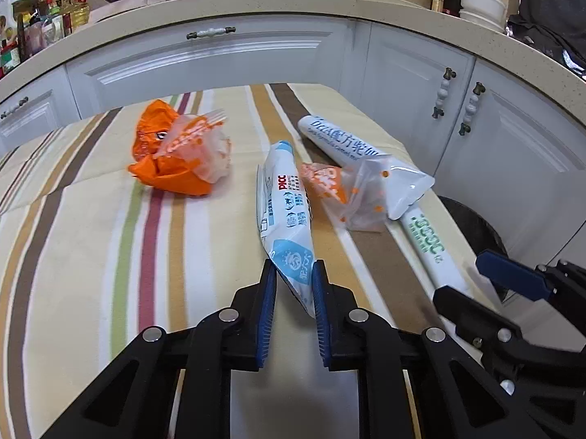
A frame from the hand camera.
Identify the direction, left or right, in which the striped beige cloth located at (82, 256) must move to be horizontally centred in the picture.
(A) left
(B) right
(B) right
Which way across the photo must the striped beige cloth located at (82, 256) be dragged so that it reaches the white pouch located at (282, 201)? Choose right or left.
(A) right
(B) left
(A) right
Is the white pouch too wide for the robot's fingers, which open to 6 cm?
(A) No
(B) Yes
(A) No
